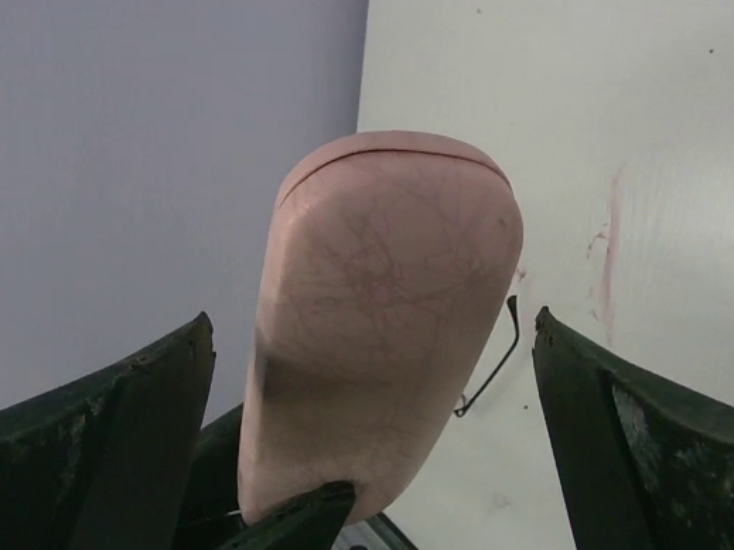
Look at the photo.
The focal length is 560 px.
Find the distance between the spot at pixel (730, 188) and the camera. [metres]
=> 0.279 metres.
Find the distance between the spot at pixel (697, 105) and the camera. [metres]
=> 0.296 metres.
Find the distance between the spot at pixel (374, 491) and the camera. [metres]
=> 0.175 metres.
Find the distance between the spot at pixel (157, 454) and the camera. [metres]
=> 0.115 metres.
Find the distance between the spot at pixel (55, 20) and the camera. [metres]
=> 0.578 metres.
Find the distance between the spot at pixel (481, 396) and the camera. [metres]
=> 0.457 metres.
